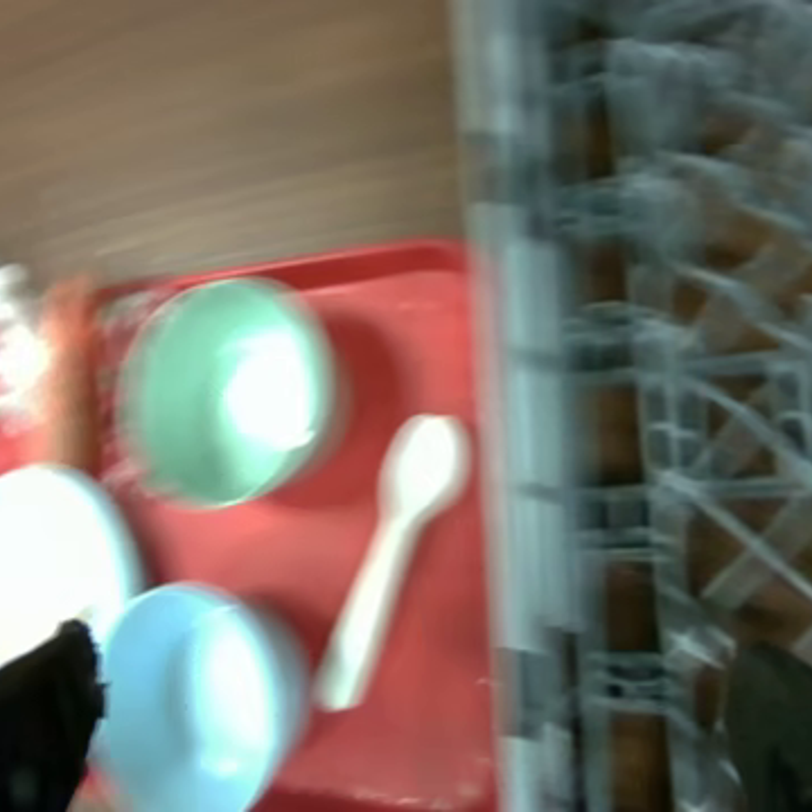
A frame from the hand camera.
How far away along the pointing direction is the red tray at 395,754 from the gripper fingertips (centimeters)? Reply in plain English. Estimated 18.3 centimeters.
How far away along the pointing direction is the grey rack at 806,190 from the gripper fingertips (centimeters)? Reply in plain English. Estimated 25.1 centimeters.
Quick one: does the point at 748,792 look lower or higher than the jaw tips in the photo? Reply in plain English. The point at 748,792 is lower in the photo.
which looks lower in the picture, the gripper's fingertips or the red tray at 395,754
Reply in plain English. The red tray at 395,754 is lower in the picture.
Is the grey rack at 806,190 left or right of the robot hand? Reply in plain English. Going by the photo, right.
